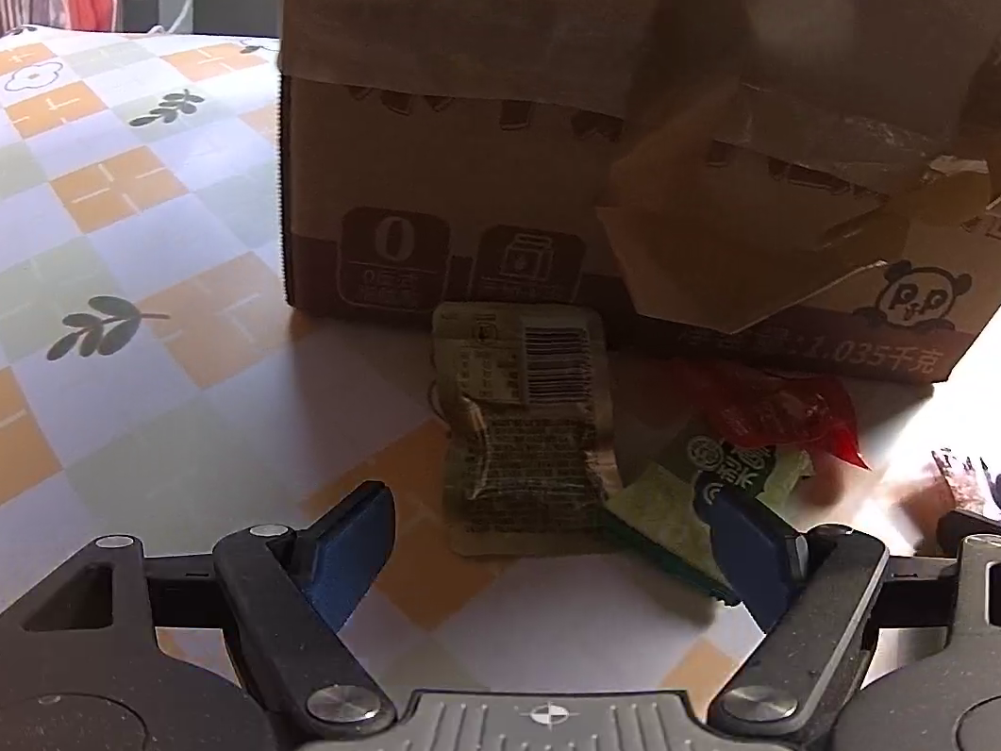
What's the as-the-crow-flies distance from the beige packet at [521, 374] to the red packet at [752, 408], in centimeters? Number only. 7.8
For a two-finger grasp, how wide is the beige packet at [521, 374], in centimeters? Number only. 5.2
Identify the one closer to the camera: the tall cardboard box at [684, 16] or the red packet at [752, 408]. tall cardboard box
